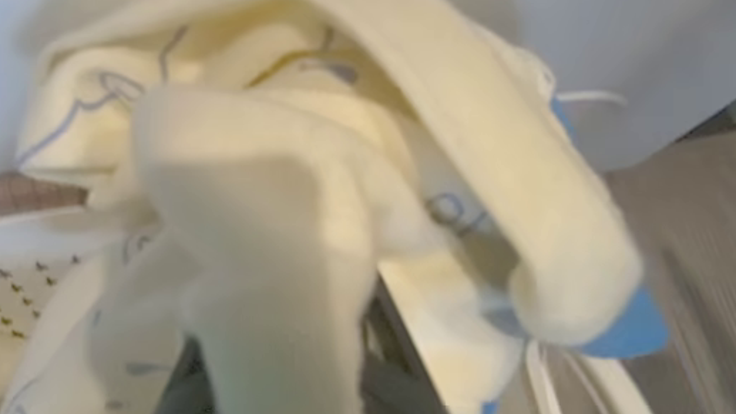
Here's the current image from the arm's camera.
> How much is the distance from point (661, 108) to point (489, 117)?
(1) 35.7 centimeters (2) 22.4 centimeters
2
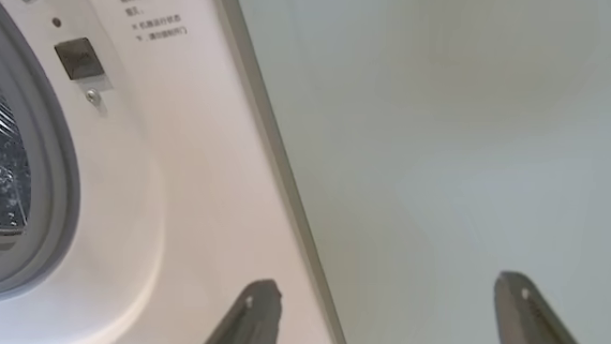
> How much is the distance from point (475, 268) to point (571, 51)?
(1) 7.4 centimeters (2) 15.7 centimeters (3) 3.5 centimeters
2
